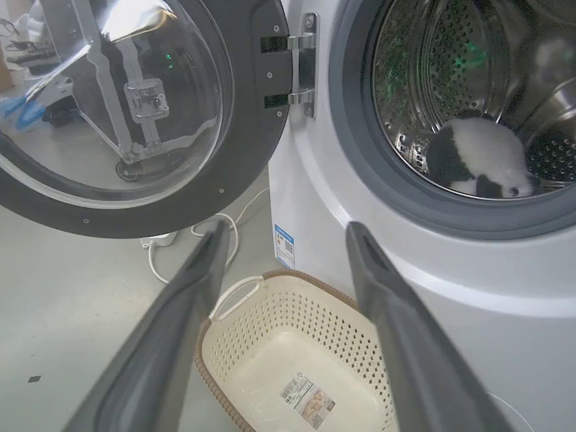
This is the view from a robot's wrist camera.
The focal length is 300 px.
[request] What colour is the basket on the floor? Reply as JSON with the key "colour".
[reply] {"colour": "cream"}
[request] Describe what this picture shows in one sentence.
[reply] A gripper faces an open front-loading washing machine with a black-and-white plush toy in its drum, and an empty-looking basket with a label inside sits on the floor below.
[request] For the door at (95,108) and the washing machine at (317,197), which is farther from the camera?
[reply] washing machine
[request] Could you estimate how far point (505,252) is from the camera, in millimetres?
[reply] 317
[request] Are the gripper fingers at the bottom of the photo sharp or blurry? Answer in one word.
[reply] Blurry
